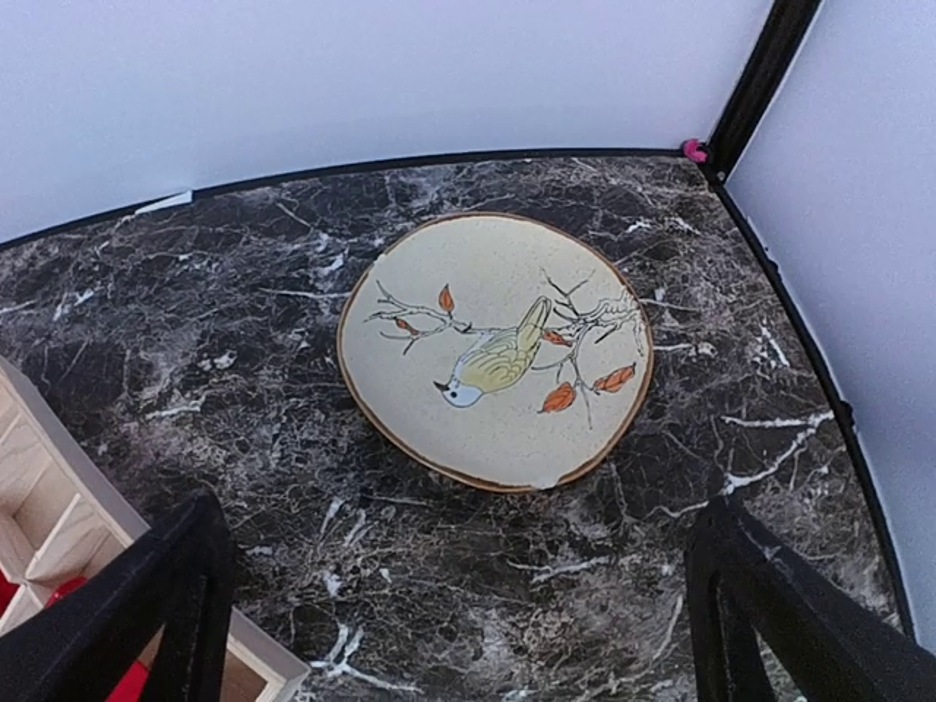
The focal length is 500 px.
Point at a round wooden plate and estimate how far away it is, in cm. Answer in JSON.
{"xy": [495, 342], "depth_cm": 32.4}
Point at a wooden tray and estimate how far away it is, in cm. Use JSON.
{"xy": [66, 522], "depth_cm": 21.7}
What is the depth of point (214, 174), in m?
0.412
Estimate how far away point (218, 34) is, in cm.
29.9
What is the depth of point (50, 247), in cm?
36.0
